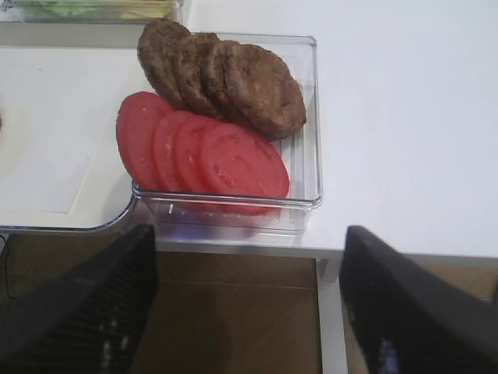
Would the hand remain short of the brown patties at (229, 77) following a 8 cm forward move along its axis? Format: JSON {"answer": true}
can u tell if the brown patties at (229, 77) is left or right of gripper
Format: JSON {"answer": "left"}
